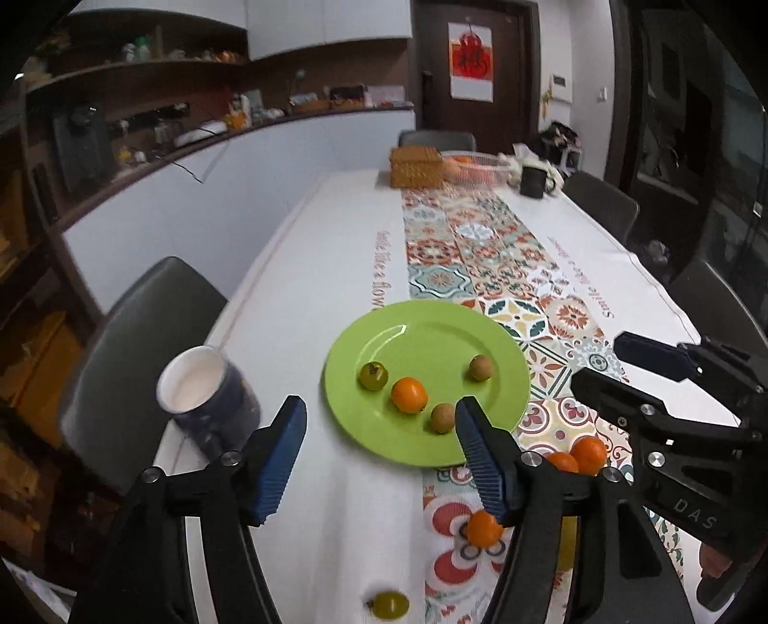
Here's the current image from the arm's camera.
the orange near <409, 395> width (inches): 1.3
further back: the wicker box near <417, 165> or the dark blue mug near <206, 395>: wicker box
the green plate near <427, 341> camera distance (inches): 14.0
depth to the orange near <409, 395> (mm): 271
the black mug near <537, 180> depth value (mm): 733
